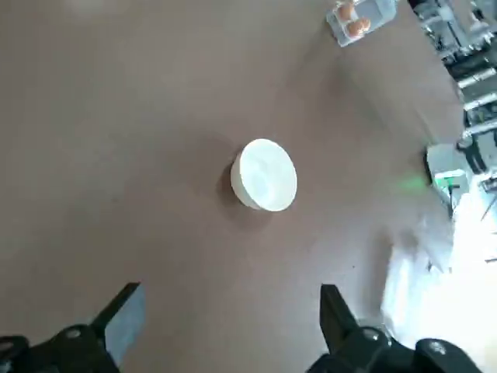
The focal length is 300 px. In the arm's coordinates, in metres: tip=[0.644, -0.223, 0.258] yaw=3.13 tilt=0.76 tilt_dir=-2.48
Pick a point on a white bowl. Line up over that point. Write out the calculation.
White bowl: pixel (262, 170)
Spot straight below the gripper: (114, 288)
Gap right in the image: about 0.219 m
Gap up in the image: about 0.202 m
Image right, in the arm's axes = (cos(yaw), sin(yaw)) = (cos(3.13), sin(3.13)) = (-1.000, 0.012)
Image up, in the arm's axes = (-sin(yaw), cos(yaw)) = (-0.012, -1.000)
Move = gap right * image right + gap up * image up = 0.219 * (-1.000, 0.012) + 0.202 * (-0.012, -1.000) = (-0.221, -0.199) m
New position = tip + move = (0.644, -0.223) + (-0.221, -0.199) = (0.423, -0.422) m
Distance to move = sqrt((-0.221)^2 + (-0.199)^2) = 0.297 m
Already lined up (within 0.02 m)? 0.297 >= 0.02, so no
